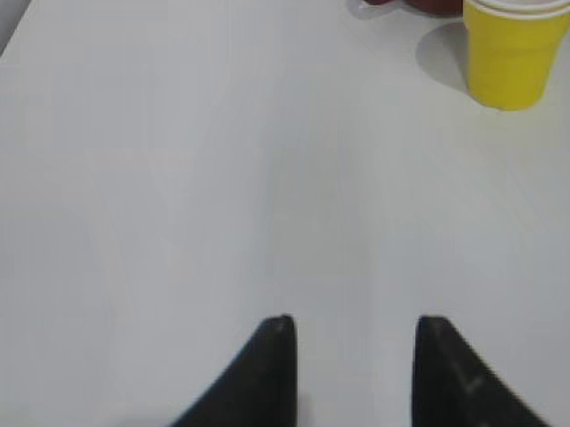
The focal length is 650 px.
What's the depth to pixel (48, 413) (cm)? It's 31.0 cm away.
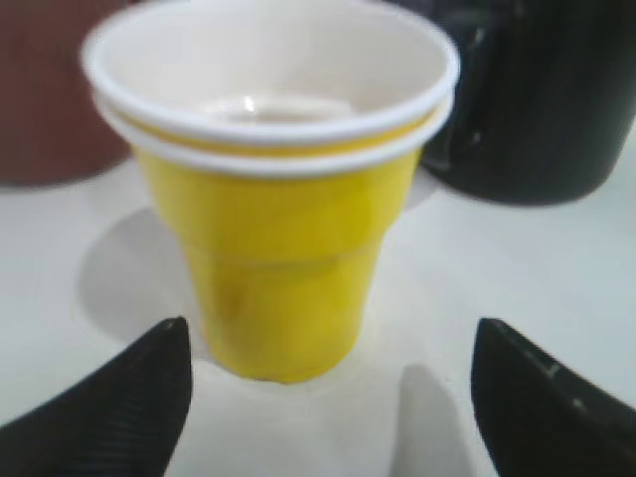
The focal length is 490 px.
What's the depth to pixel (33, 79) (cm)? It's 17.1 cm away.
